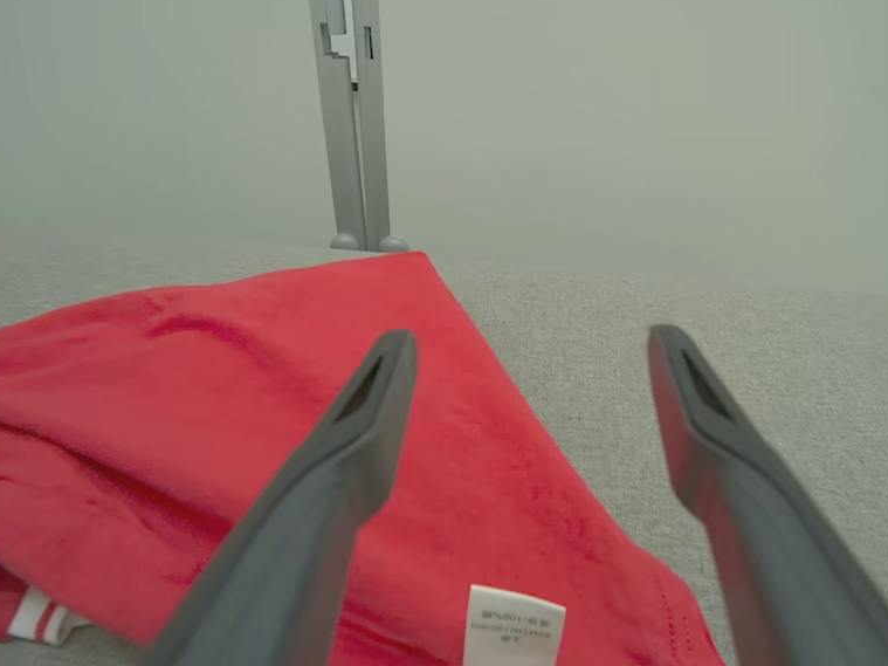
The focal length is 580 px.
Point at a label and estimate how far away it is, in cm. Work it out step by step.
Position in the image: (513, 630)
Edges: (466, 630), (561, 639)
Size in the image = sqrt((561 - 466)^2 + (639 - 630)^2) = 95 px
Actual size ≈ 2.6 cm
Distance = focal length * actual size / size in the image = 580 * 2.6 / 95 = 15.9 cm
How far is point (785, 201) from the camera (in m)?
0.740
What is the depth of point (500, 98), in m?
0.694
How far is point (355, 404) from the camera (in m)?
0.090
